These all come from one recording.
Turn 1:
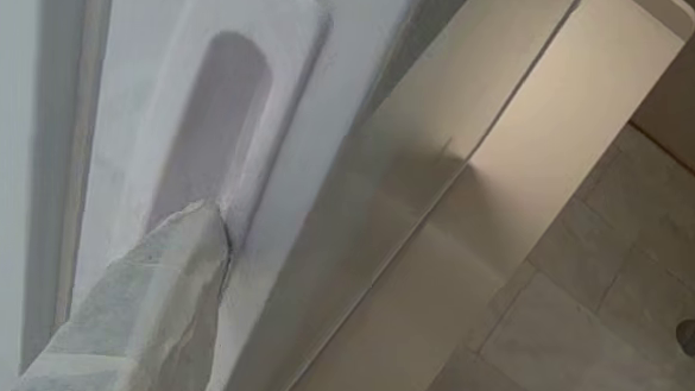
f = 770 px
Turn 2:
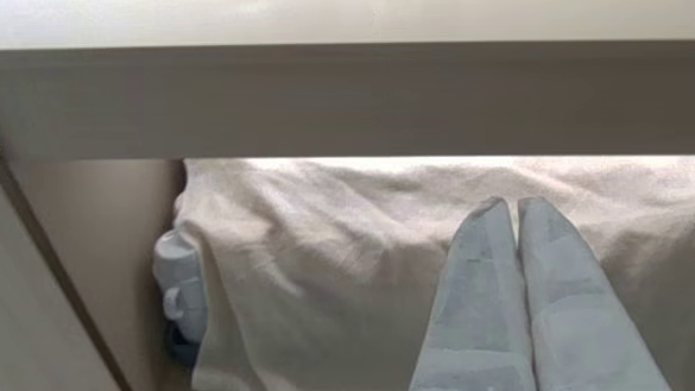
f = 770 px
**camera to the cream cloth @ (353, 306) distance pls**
about 35.3 inches

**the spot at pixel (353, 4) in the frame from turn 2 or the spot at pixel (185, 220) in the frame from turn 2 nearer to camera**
the spot at pixel (353, 4) in the frame from turn 2

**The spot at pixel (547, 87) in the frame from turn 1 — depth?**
about 27.4 inches

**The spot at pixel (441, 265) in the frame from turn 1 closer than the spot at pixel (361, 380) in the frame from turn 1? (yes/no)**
no

